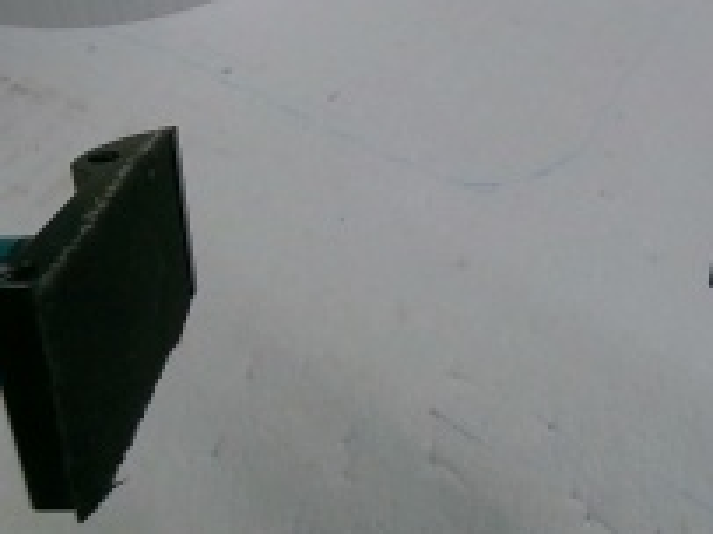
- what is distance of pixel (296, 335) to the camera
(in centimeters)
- 18.4 cm.
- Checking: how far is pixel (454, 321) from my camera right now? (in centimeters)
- 18.5 cm.
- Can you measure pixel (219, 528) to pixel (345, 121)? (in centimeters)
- 12.4 cm.
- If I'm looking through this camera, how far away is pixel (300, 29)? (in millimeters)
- 261 mm.
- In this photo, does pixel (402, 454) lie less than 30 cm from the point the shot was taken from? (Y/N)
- Y.
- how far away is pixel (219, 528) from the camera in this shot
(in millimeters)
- 157 mm.
